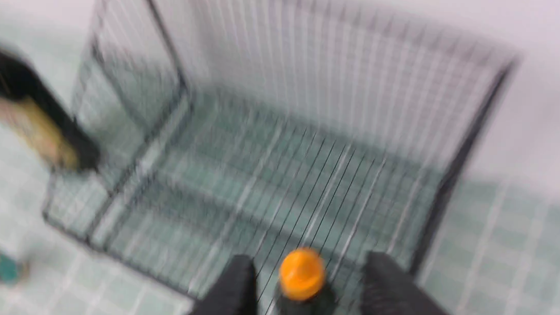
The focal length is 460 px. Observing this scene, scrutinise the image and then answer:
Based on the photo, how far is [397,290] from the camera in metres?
0.091

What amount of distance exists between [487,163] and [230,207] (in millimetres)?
316

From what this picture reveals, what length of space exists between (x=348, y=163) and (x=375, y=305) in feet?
1.636

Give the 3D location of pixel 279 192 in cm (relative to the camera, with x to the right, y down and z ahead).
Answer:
(-0.1, 4.4, 58.2)

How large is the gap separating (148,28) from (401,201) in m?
0.383

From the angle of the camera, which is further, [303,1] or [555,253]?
[555,253]

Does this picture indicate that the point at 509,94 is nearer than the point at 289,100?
Yes

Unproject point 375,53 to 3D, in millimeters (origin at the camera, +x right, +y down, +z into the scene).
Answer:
(97, -107, 475)

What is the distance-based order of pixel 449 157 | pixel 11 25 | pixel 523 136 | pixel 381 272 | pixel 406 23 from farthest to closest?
1. pixel 11 25
2. pixel 449 157
3. pixel 523 136
4. pixel 406 23
5. pixel 381 272

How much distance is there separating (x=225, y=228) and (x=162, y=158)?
0.133m

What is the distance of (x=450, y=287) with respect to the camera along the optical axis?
1.698 feet

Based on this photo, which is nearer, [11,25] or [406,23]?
[406,23]

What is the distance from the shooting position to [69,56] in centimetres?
70.8

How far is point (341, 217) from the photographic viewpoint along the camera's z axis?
560mm

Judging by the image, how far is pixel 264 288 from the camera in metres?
0.533

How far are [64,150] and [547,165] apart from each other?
0.570 meters

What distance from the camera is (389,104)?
535mm

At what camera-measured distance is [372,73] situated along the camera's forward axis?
0.504 m

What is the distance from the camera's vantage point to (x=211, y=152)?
61.7 centimetres

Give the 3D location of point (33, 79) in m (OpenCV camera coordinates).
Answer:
(-0.272, -0.086, 0.529)

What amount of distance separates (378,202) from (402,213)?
3.1cm

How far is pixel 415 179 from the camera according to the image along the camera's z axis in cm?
57.2

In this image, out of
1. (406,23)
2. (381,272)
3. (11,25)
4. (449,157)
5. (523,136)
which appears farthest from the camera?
(11,25)
